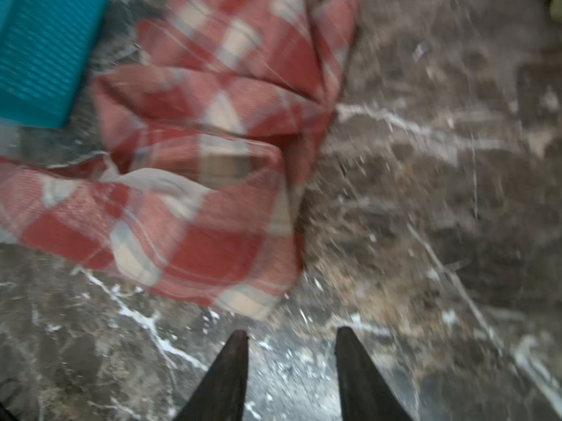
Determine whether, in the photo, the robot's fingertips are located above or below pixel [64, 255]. In the photo, the robot's fingertips are below pixel [64, 255].
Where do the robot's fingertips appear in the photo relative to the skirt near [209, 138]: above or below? In the photo, the robot's fingertips are below the skirt near [209, 138].
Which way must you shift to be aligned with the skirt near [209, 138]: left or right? I'd say left.
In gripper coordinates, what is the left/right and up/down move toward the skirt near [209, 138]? Go 63 millimetres left and 45 millimetres up.
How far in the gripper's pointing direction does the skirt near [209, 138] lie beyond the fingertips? Around 131 millimetres forward.
